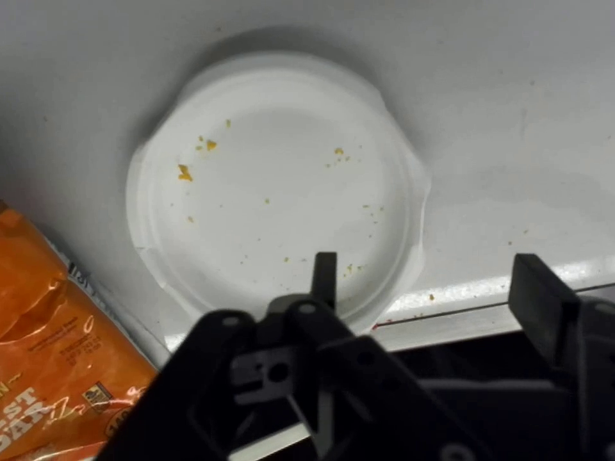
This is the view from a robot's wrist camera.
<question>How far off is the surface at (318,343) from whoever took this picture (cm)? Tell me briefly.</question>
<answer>Along the camera's viewing axis, the surface at (318,343) is 10.5 cm out.</answer>
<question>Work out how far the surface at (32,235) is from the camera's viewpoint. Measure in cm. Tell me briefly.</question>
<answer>The surface at (32,235) is at a depth of 21.9 cm.</answer>
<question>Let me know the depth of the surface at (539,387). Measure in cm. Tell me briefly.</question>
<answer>The z-distance from the camera to the surface at (539,387) is 9.4 cm.</answer>
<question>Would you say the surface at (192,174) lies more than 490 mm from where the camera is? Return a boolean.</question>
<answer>False</answer>
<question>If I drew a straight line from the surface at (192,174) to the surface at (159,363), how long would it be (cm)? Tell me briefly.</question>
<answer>The distance of the surface at (192,174) from the surface at (159,363) is about 11.6 cm.</answer>
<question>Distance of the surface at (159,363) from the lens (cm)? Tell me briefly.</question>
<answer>Along the camera's viewing axis, the surface at (159,363) is 27.8 cm out.</answer>
